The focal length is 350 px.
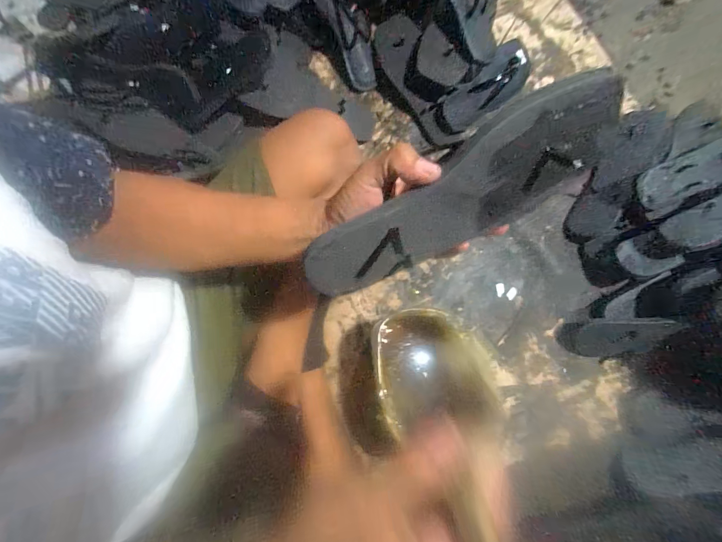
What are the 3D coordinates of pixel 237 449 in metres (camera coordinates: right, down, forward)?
(-0.153, 0.221, 0.433)

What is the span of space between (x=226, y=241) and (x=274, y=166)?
151 millimetres

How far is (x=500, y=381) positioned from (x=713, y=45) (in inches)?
31.15

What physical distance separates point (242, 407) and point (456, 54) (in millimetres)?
641

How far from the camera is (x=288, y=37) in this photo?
630 mm

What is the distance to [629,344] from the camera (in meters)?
0.536

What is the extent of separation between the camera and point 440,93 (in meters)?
0.620

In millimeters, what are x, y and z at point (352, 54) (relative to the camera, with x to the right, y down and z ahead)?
(-15, -398, 644)

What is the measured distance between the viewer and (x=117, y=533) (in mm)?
232

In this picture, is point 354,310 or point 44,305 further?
point 354,310

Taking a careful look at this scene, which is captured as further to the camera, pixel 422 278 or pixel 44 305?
pixel 422 278

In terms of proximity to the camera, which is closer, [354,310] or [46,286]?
[46,286]

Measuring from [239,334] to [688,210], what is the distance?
26.32 inches

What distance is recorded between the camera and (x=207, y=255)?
32.5cm

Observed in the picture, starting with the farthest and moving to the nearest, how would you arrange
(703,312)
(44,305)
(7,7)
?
1. (7,7)
2. (703,312)
3. (44,305)

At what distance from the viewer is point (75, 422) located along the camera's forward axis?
0.201 metres

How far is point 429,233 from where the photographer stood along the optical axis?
0.283 metres

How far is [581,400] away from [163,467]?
0.597m

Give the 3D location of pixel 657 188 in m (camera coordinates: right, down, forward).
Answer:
(0.462, -0.129, 0.545)

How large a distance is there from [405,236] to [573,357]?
0.470 meters

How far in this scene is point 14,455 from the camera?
6.53 inches

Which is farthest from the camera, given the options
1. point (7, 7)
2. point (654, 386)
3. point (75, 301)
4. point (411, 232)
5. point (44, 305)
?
point (7, 7)

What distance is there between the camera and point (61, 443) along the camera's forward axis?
192 millimetres
